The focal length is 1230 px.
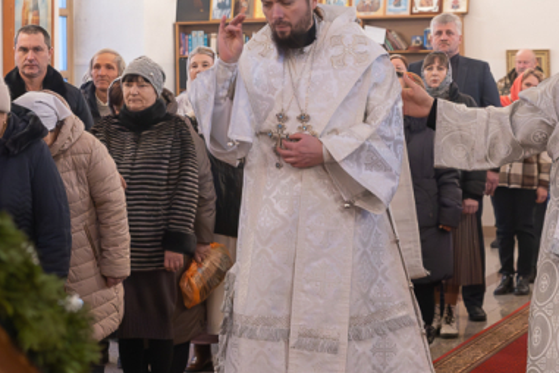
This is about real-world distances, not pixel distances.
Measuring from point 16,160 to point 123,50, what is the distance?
962 cm

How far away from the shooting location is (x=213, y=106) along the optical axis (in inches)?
163

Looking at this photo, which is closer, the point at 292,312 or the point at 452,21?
the point at 292,312

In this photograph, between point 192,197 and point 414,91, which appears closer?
point 414,91

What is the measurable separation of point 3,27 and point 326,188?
7.82 m

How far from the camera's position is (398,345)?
402 centimetres

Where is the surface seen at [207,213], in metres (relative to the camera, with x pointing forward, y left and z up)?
(5.72, 0.34, -0.13)

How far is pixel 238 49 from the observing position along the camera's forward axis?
4.18 m

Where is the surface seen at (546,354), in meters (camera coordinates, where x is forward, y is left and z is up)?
(3.87, -0.83, -0.52)

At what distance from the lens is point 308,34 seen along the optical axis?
13.5 ft

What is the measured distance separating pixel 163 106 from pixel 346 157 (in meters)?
1.76

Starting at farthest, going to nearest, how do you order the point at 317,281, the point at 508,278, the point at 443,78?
the point at 508,278, the point at 443,78, the point at 317,281

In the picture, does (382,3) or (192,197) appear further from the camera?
(382,3)

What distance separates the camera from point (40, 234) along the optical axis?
4375 mm

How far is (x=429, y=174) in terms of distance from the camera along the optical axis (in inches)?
285

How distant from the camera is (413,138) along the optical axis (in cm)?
717

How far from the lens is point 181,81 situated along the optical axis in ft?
48.1

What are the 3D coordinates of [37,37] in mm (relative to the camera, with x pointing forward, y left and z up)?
(6565, 1307, 804)

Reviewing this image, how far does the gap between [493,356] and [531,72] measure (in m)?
3.50

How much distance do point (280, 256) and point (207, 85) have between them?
64 centimetres

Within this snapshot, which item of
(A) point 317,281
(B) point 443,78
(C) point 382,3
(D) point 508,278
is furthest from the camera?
(C) point 382,3

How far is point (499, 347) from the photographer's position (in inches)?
293

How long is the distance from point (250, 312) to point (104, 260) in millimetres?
1083
